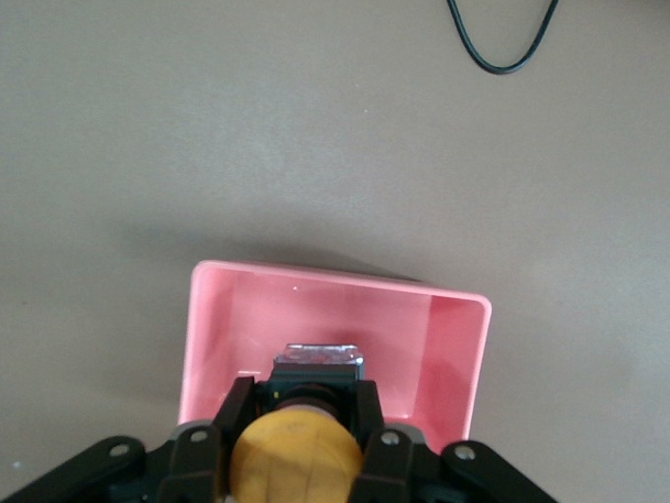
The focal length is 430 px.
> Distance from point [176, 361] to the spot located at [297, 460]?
7 in
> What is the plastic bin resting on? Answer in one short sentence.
The bin is resting on a plain grey surface.
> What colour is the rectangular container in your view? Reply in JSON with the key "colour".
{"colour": "pink"}
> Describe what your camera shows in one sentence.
A black gripper with a round yellow part reaches over a pink rectangular bin on a plain grey surface, with a loop of dark cable at the top of the view.
